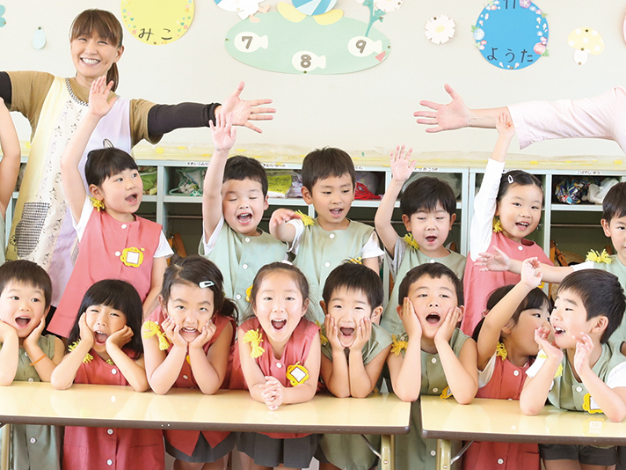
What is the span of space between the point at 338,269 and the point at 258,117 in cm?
80

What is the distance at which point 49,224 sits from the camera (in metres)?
3.64

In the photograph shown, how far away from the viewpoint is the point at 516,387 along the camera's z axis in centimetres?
279

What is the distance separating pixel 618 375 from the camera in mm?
2520

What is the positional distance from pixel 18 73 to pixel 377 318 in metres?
1.87

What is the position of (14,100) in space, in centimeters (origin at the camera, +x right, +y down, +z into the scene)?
(-116, -53, 375)

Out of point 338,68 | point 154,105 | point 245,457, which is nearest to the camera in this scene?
point 245,457

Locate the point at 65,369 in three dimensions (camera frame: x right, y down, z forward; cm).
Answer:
(-74, 40, 284)

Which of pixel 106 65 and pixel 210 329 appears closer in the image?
pixel 210 329

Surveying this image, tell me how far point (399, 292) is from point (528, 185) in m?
0.62

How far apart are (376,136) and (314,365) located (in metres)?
1.96

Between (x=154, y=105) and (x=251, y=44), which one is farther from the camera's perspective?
(x=251, y=44)

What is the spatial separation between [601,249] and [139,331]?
7.95 feet

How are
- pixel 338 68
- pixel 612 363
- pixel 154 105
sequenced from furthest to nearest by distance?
1. pixel 338 68
2. pixel 154 105
3. pixel 612 363

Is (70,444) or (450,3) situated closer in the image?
(70,444)

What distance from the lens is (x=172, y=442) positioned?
9.73ft

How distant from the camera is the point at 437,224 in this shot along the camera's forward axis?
3.23 metres

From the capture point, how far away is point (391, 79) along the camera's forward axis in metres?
4.42

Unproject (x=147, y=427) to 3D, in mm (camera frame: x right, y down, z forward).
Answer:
(-429, 503, 2459)

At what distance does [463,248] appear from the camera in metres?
3.98

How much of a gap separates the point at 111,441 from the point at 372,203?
1.58m

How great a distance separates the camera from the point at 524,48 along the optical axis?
433 centimetres

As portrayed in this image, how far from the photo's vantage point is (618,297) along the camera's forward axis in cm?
263
